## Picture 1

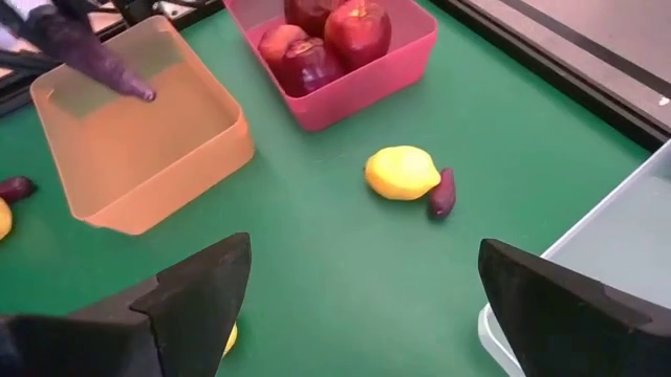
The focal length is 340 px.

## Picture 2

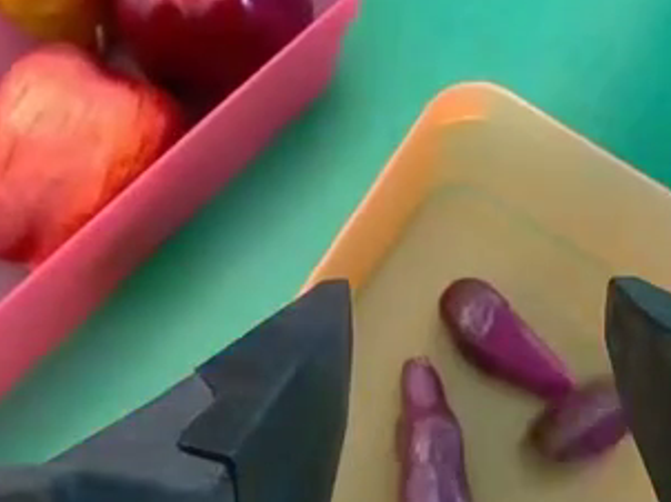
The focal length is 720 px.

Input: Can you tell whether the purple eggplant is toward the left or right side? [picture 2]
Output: Right.
